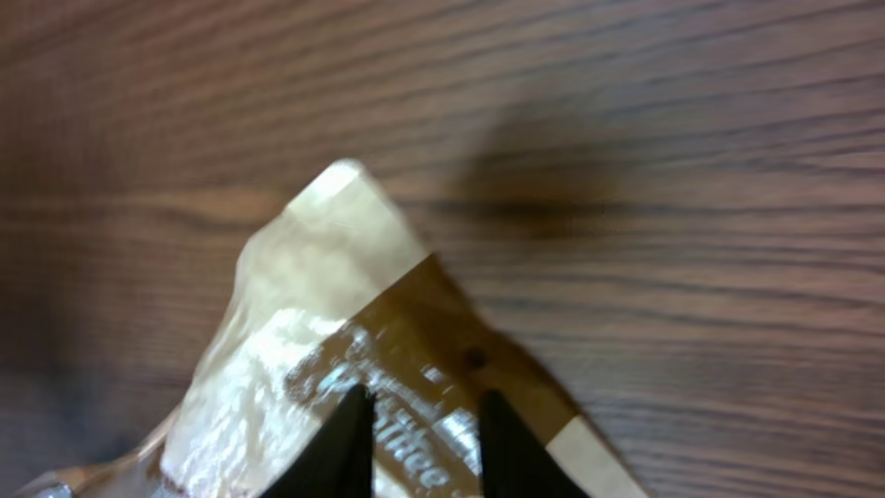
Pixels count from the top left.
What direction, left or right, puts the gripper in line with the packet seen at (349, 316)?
Left
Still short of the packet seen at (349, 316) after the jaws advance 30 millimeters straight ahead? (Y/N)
Y
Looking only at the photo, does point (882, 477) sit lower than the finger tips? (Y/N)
Y
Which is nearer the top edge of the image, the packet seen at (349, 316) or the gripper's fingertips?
The packet seen at (349, 316)
